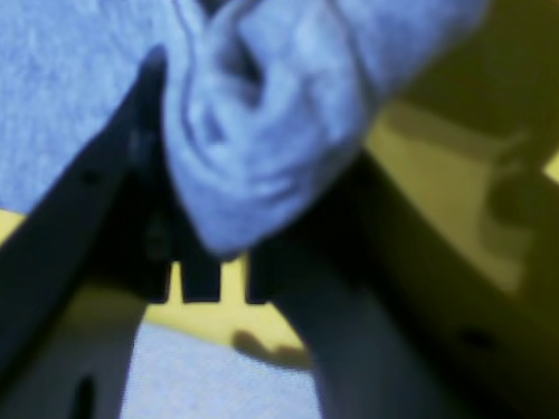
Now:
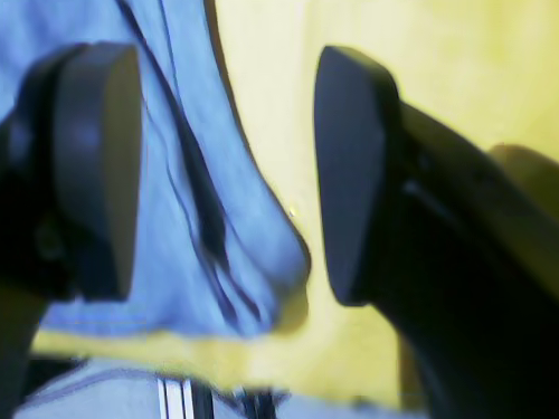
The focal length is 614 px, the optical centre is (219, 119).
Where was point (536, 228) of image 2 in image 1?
on the gripper
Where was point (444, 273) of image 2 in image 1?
on the gripper
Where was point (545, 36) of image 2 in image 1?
out of view
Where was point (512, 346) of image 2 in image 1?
on the gripper
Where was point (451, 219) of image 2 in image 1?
on the gripper
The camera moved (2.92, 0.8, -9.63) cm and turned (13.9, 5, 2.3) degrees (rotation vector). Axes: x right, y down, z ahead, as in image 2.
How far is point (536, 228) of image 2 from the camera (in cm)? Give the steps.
Match in image 1: it moves with the camera, so can't triangulate
Estimated depth ≈ 7.0 cm
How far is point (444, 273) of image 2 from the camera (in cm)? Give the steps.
Match in image 1: it moves with the camera, so can't triangulate
Estimated depth ≈ 7.6 cm
